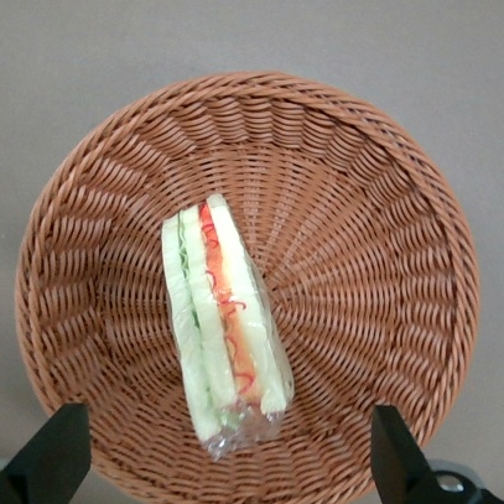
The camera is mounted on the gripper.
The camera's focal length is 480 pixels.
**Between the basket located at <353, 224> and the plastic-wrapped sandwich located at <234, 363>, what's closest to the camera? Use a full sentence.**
When the basket located at <353, 224> and the plastic-wrapped sandwich located at <234, 363> are compared by distance to the camera, the closer is the plastic-wrapped sandwich.

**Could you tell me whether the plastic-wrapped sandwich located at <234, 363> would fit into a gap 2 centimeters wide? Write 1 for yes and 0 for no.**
0

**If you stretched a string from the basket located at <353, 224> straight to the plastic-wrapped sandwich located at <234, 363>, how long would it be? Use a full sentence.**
The basket located at <353, 224> and the plastic-wrapped sandwich located at <234, 363> sit about 14.3 centimeters from each other.

